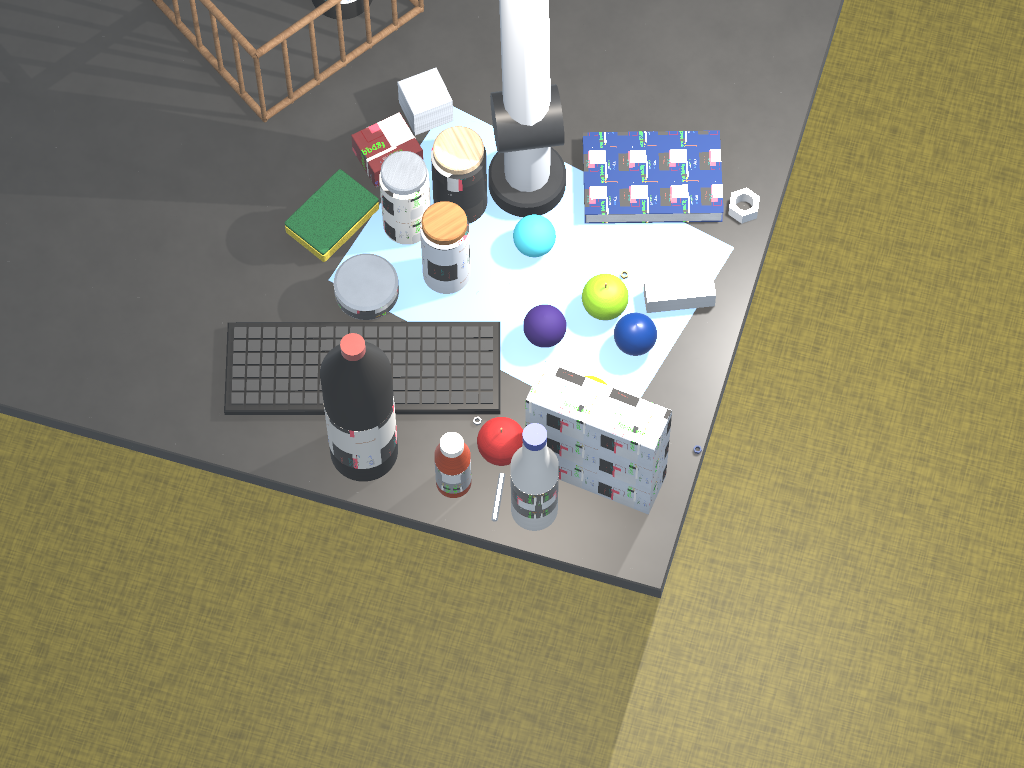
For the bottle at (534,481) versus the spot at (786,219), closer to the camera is the bottle at (534,481).
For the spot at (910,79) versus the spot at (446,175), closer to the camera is the spot at (446,175).
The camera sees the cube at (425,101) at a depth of 4.37 m.
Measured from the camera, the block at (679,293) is 4.27 m away.
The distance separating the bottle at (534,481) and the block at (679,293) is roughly 0.39 m.
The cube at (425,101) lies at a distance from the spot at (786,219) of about 0.91 m.
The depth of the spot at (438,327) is 4.26 m.
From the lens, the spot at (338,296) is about 4.27 m away.
